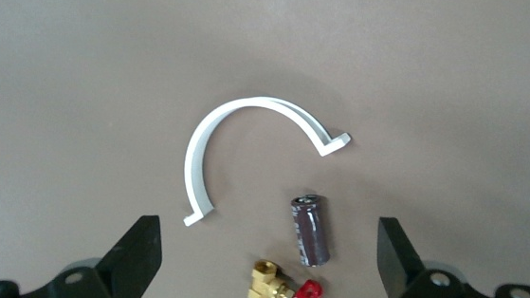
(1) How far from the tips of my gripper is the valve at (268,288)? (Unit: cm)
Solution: around 24.2 centimetres
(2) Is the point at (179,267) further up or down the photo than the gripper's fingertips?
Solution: down
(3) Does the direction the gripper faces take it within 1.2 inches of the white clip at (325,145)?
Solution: no
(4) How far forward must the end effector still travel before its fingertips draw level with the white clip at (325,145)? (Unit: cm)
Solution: around 17.6 centimetres
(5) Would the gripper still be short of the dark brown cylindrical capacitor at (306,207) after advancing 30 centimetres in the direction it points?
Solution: no
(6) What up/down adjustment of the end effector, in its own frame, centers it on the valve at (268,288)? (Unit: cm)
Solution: down by 14.8 centimetres
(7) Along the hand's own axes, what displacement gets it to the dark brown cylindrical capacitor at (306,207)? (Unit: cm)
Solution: right by 2.4 centimetres; down by 5.8 centimetres; forward by 18.0 centimetres
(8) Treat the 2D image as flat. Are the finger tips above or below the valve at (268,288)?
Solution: above
